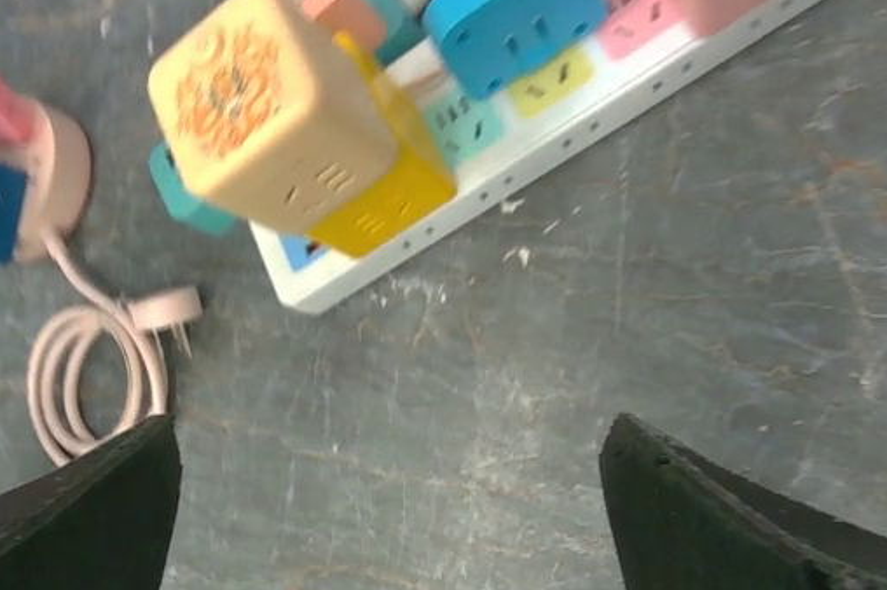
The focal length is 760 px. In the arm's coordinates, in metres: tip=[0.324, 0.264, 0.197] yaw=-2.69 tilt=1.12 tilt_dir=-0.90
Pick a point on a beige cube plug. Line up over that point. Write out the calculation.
Beige cube plug: at (280, 140)
Spot straight below the gripper: (585, 459)
Error right in the picture ≈ -0.057 m
Error up in the picture ≈ 0.092 m
Picture right, in the arm's axes = (cos(yaw), sin(yaw)) = (cos(-2.69), sin(-2.69)) = (-0.900, -0.436)
Picture up, in the arm's axes = (-sin(yaw), cos(yaw)) = (0.436, -0.900)
Move = error right × picture right + error up × picture up = -0.057 × (-0.900, -0.436) + 0.092 × (0.436, -0.900) = (0.091, -0.058) m
New position = tip + move = (0.324, 0.264) + (0.091, -0.058) = (0.415, 0.206) m
Length of the move = √(0.091² + (-0.058)²) = 0.108 m
Already lined up (within 0.02 m)? 0.108 ≥ 0.02, so no
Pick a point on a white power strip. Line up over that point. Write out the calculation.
White power strip: at (316, 280)
Spot straight below the gripper: (585, 459)
Error right in the picture ≈ -0.113 m
Error up in the picture ≈ 0.085 m
Picture right, in the arm's axes = (cos(yaw), sin(yaw)) = (cos(-2.69), sin(-2.69)) = (-0.900, -0.436)
Picture up, in the arm's axes = (-sin(yaw), cos(yaw)) = (0.436, -0.900)
Move = error right × picture right + error up × picture up = -0.113 × (-0.900, -0.436) + 0.085 × (0.436, -0.900) = (0.139, -0.027) m
New position = tip + move = (0.324, 0.264) + (0.139, -0.027) = (0.463, 0.237) m
Length of the move = √(0.139² + (-0.027)²) = 0.142 m
Already lined up (within 0.02 m)? 0.142 ≥ 0.02, so no
